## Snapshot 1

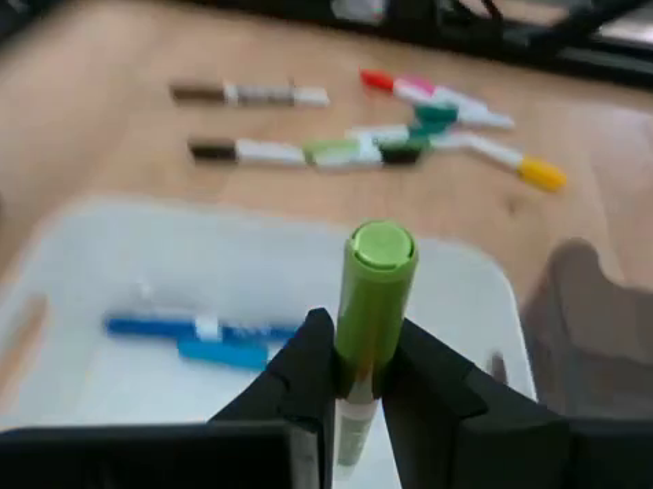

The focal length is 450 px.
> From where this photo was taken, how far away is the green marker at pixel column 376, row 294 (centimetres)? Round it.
Estimated at 7 cm.
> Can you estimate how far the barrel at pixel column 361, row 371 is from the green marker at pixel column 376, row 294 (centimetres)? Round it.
Best guess: 2 cm.
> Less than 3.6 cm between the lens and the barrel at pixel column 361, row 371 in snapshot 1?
no
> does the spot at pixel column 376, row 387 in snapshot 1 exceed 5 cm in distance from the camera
yes
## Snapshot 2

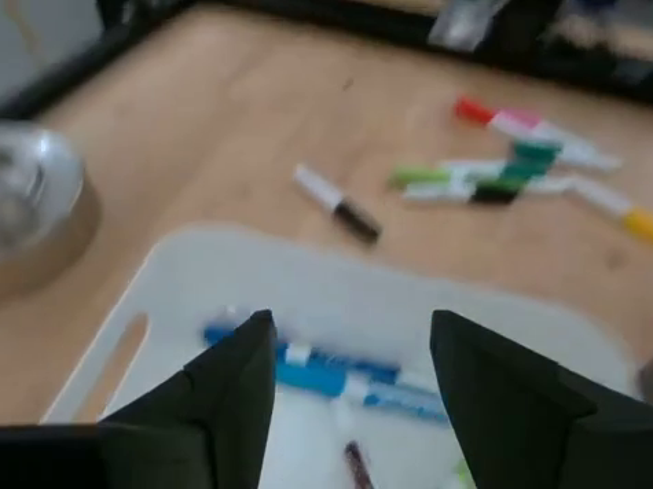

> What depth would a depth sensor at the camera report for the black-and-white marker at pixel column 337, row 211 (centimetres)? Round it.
32 cm, roughly.
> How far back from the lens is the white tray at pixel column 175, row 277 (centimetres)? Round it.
Close to 20 cm.
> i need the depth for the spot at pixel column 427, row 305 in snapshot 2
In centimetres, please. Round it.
Roughly 20 cm from the viewpoint.
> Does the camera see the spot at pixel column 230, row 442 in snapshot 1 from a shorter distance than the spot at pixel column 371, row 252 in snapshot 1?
yes
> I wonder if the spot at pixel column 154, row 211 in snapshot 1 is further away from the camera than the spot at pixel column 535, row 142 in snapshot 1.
no
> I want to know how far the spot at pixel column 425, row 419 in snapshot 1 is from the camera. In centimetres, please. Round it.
Somewhere near 7 cm.
